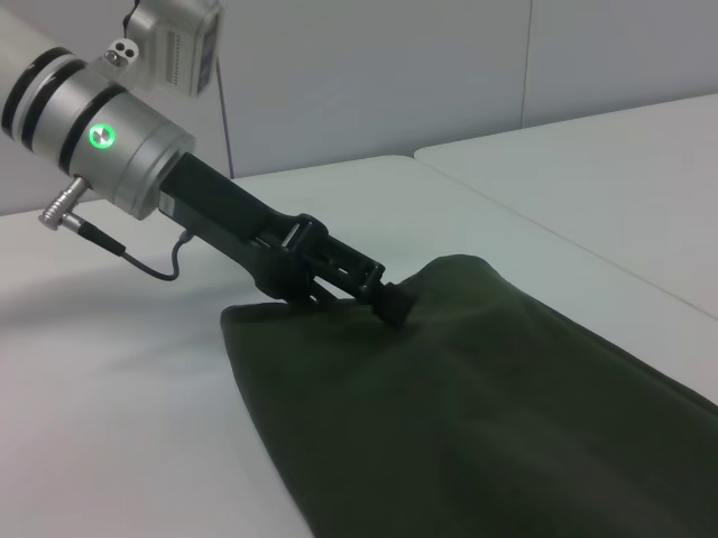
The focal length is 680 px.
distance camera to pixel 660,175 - 718 mm
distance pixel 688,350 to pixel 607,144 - 458 mm
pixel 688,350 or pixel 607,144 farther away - Pixel 607,144
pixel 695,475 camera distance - 331 mm
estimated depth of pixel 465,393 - 393 mm
